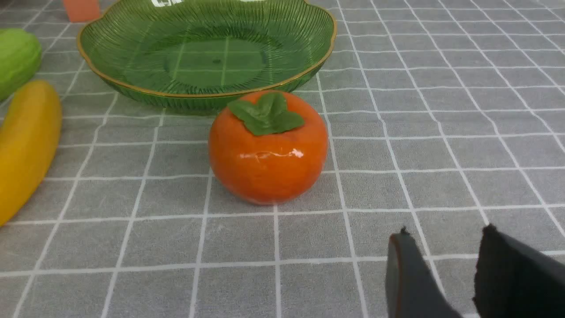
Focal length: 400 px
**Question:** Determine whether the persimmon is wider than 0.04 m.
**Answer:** yes

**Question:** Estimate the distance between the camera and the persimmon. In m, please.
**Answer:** 0.242

